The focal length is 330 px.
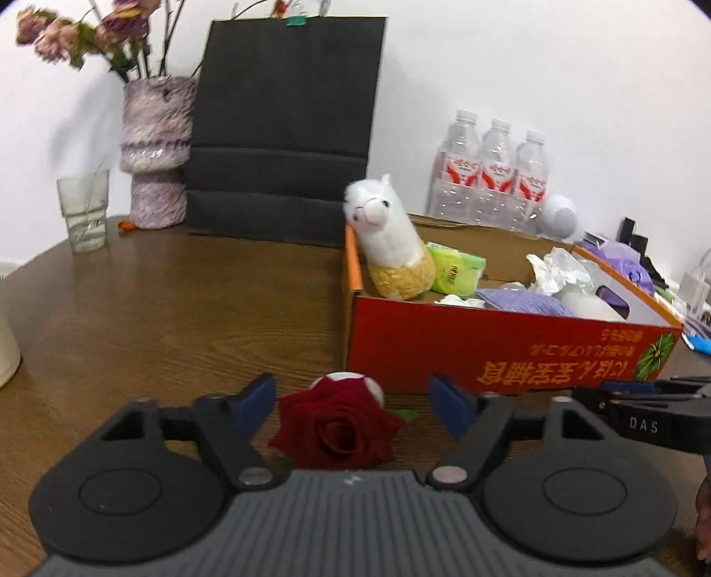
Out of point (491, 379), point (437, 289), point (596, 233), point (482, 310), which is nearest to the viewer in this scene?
point (482, 310)

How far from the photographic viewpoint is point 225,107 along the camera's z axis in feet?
1.184

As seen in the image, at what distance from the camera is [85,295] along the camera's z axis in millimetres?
250

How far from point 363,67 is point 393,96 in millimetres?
125

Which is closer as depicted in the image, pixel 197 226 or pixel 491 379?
pixel 491 379

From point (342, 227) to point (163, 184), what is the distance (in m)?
0.280

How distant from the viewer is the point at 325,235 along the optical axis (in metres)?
0.431

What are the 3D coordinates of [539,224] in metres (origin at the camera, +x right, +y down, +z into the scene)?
(0.313, -0.124, 0.488)

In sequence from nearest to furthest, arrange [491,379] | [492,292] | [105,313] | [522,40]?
[491,379] → [105,313] → [492,292] → [522,40]

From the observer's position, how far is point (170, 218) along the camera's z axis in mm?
442

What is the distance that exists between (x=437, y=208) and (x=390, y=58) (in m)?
0.258

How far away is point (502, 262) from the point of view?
394mm

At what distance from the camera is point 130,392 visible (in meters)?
0.167

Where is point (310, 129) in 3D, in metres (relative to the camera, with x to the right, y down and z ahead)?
(-0.054, -0.211, 0.375)

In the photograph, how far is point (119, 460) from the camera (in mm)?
53

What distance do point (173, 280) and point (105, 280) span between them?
85 millimetres

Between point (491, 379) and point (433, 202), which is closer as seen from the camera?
point (491, 379)

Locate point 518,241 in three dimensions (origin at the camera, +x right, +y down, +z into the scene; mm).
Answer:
(210, -72, 383)

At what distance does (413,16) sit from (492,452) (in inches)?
22.83

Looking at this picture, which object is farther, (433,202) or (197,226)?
(433,202)

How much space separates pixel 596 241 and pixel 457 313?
20.01 inches

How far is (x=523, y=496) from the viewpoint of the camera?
0.158 ft

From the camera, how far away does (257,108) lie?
0.364 m
